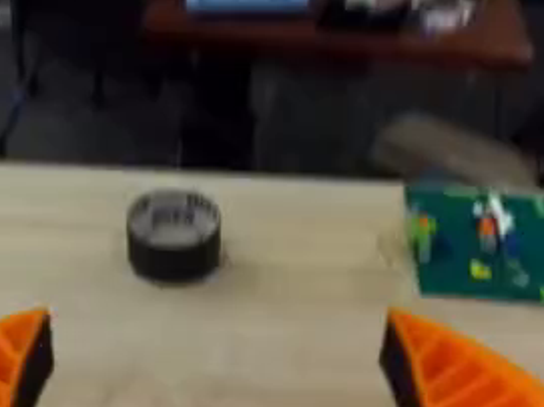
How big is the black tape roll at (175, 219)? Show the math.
True size ≈ 7.8 cm
Edge pixels: (127, 236), (219, 236)
Size in pixels = 219 − 127 = 92 px
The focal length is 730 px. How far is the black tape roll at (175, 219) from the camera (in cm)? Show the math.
Distance from the camera = focal length × true size / size in pixels = 730 × 7.8 / 92 = 61.9 cm
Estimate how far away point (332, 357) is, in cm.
58.6
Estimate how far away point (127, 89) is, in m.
2.560
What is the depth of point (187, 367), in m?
0.578
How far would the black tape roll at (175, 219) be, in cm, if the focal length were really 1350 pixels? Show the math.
Distance from the camera = focal length × true size / size in pixels = 1350 × 7.8 / 92 = 114.5 cm
